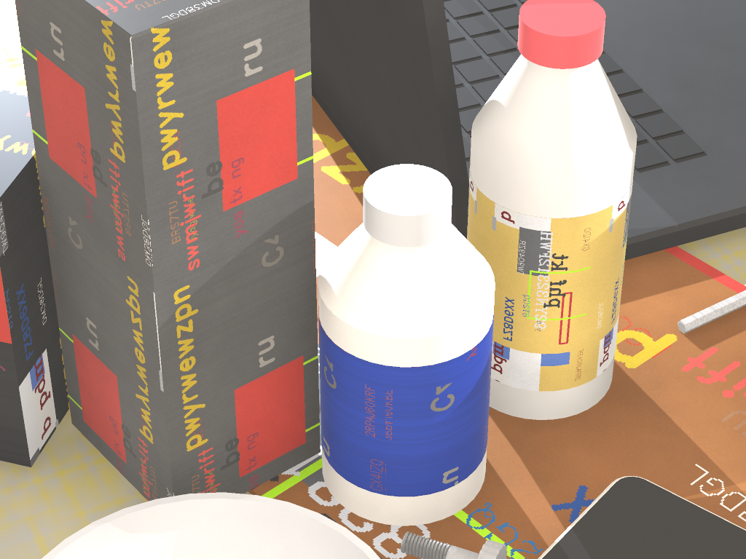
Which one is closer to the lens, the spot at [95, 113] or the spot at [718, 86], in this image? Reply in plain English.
Pretty sure it's the spot at [95, 113].
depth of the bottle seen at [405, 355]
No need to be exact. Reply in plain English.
Maybe 642 millimeters.
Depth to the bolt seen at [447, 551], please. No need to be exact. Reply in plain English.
Close to 665 millimeters.
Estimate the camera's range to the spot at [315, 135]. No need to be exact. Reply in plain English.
892 millimeters from the camera.
